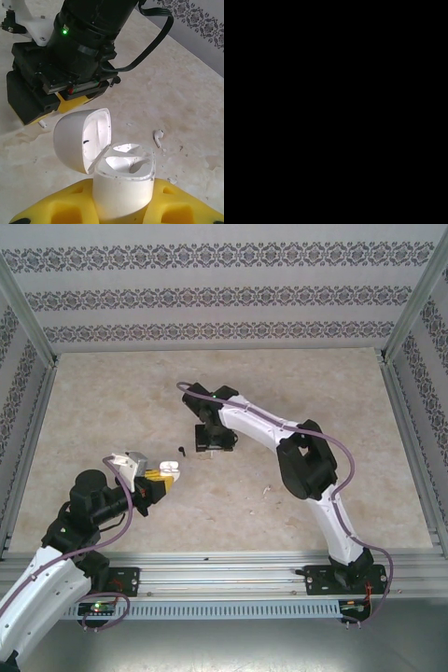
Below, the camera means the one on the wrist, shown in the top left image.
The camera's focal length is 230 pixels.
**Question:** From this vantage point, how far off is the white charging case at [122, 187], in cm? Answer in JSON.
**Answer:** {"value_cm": 6.8}

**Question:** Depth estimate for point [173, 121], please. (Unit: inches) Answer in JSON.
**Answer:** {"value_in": 17.5}

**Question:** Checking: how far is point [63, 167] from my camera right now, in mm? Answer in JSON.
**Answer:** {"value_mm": 296}

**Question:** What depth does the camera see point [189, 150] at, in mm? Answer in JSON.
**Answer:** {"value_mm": 404}

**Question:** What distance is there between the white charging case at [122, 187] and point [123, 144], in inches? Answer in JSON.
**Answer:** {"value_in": 1.1}

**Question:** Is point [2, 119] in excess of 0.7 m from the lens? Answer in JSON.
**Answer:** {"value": false}

